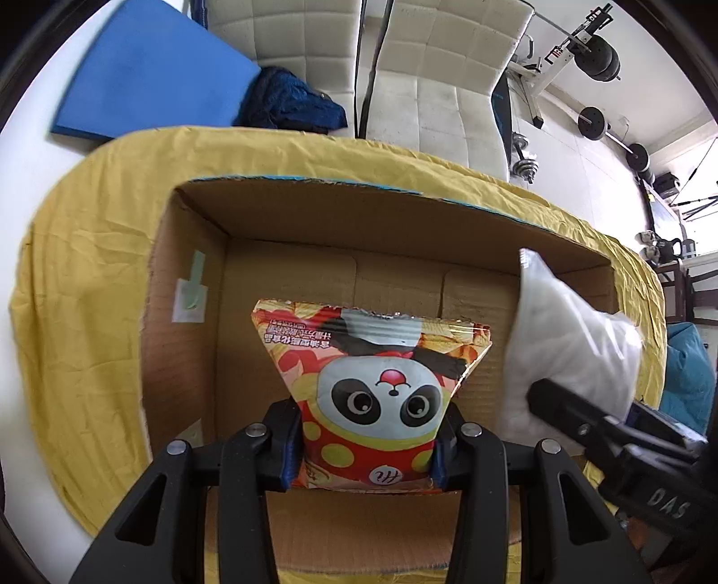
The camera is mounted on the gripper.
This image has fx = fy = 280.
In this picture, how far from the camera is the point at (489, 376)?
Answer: 0.244 m
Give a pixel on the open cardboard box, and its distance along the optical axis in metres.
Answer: (189, 252), 0.156 m
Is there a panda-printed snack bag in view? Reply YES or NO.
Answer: YES
